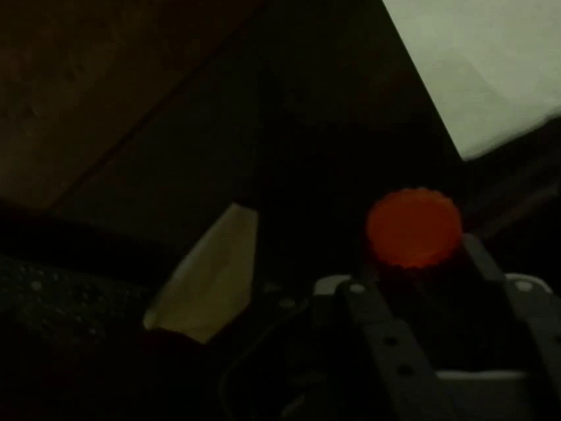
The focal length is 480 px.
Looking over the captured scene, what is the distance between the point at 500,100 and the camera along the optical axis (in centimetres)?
32.6

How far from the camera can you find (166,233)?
421mm

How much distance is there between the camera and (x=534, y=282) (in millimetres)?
123

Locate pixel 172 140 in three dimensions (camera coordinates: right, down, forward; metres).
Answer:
(-0.077, -0.051, 0.358)

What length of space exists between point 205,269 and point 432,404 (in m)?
0.37

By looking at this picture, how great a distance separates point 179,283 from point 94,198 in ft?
0.35

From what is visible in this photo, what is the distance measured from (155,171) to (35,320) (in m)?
0.23

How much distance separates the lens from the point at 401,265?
0.488ft

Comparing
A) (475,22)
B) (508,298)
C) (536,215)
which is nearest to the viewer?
(508,298)

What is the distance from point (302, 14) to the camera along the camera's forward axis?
11.60 inches

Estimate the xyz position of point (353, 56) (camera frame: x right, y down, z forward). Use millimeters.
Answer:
(48, -100, 310)

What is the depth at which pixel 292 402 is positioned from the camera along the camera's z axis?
0.389 ft

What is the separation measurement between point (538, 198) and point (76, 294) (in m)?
0.40

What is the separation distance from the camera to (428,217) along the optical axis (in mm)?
152

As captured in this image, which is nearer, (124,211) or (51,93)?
(51,93)

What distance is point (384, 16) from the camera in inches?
11.52

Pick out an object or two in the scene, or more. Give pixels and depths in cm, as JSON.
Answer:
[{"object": "orange scalloped disc", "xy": [414, 229], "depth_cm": 15.2}]

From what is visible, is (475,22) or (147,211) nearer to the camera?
(475,22)
